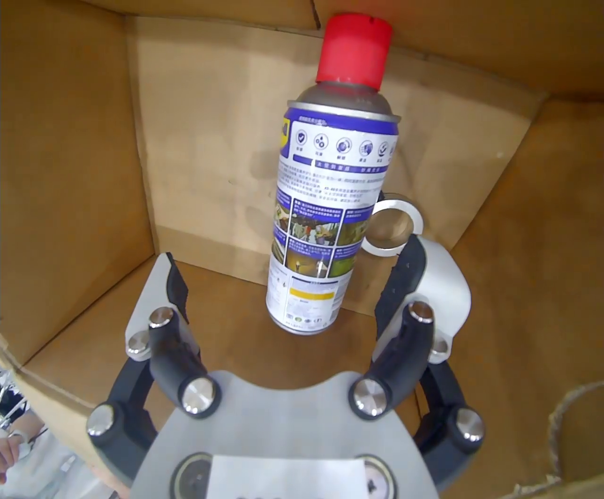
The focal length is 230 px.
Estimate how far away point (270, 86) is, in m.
0.15
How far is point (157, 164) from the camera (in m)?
0.20
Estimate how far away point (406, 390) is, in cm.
6.0
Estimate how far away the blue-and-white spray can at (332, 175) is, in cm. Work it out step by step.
Actual size ≈ 5.9 cm
Endpoints: (279, 160), (381, 189)
Apparent size = √((381 - 279)² + (189 - 160)²) = 106 px
Distance = focal length · actual size / apparent size = 230 · 5.9 / 106 = 12.8 cm
